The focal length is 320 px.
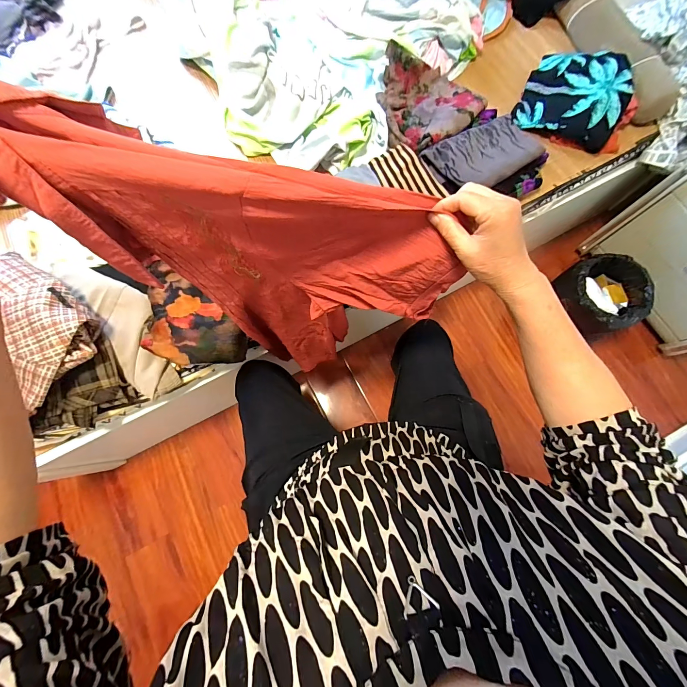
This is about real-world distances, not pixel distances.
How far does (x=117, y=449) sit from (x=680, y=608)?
1233 mm

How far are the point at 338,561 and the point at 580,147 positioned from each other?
1101mm

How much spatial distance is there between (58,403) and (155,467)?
499mm

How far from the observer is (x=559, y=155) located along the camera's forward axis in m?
0.85

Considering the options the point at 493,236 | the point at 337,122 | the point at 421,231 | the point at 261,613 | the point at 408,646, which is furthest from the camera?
the point at 337,122

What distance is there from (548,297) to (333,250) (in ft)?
0.79

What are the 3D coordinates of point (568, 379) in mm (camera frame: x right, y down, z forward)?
(235, 37, 334)

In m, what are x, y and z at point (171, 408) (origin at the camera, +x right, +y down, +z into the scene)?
(-0.571, 0.214, 1.060)

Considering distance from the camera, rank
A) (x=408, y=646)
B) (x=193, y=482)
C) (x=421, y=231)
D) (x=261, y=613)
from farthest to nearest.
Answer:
(x=193, y=482) > (x=421, y=231) > (x=261, y=613) > (x=408, y=646)

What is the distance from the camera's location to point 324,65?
33.52 inches

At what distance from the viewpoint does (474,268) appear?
0.34 meters

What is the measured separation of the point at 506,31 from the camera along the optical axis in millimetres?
1000

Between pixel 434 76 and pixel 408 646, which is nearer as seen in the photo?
pixel 408 646

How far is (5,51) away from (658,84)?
5.776 feet

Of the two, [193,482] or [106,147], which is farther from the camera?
[193,482]

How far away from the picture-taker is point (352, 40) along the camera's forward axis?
33.55 inches

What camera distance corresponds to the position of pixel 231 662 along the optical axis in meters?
0.20

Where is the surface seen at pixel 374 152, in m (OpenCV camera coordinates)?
(0.079, -0.493, 0.825)

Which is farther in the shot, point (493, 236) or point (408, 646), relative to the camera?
point (493, 236)

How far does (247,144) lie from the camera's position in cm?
84.5

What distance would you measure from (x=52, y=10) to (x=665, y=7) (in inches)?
67.70

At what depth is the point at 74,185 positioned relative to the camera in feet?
0.81

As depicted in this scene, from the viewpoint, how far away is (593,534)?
234 millimetres
